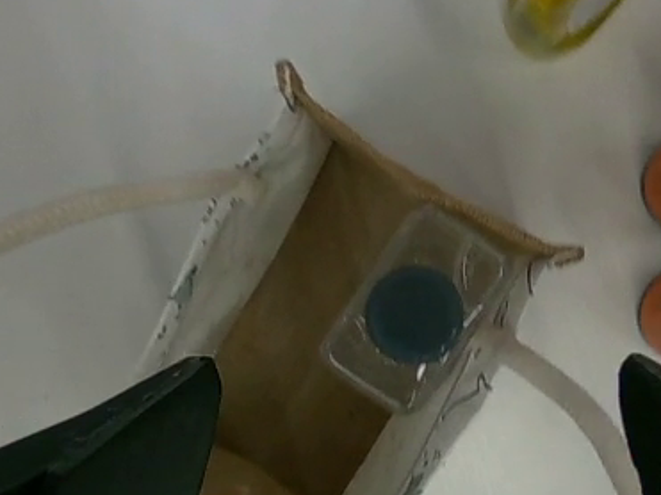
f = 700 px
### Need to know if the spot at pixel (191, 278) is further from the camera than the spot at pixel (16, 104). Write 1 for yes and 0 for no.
0

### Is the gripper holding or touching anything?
The gripper does not appear to be holding anything, as its two dark fingers are spread apart.

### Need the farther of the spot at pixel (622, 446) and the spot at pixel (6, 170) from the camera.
the spot at pixel (6, 170)

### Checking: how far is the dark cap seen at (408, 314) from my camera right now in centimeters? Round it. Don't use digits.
twenty-four centimetres

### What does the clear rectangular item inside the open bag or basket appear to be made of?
Transparent plastic

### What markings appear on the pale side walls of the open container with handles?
Dark printed marks

